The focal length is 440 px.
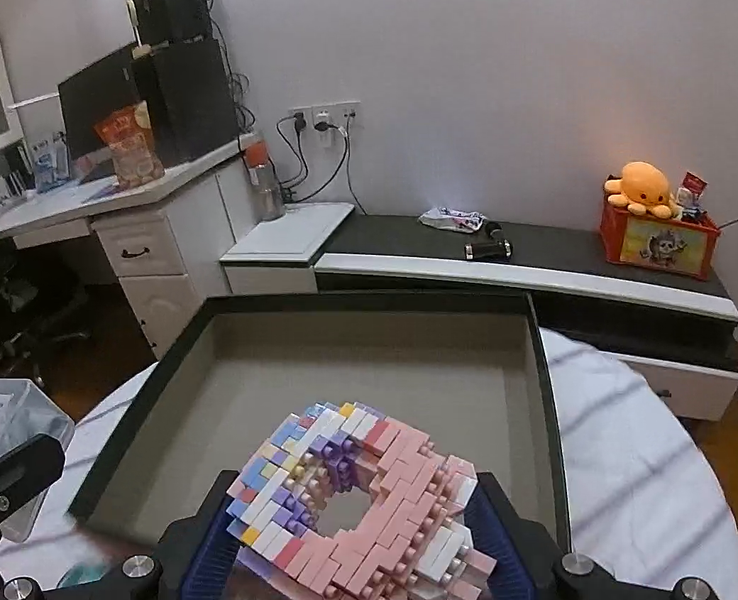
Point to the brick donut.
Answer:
[362, 510]

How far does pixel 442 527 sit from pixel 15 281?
1.99 meters

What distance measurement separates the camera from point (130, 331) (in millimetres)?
1809

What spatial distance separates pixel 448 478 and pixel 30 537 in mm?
346

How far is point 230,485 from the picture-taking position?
92 mm

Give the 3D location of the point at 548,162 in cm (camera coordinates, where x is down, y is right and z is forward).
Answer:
(-42.8, 53.6, 120.0)

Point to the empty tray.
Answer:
(547, 424)

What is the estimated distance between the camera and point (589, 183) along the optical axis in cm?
119.0

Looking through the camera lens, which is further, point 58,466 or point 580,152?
point 580,152

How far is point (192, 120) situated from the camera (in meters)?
1.15

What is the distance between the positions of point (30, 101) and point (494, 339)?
236.3 centimetres

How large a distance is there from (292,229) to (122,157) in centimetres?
57.1

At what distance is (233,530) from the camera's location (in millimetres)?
83

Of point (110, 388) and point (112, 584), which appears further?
point (110, 388)

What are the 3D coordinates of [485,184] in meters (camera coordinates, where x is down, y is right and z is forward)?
(-0.367, 0.359, 1.307)

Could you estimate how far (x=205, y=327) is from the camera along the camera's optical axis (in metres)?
0.37

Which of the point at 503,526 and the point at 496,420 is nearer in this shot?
the point at 503,526

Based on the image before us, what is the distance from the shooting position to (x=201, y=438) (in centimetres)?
30.9

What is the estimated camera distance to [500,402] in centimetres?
30.9
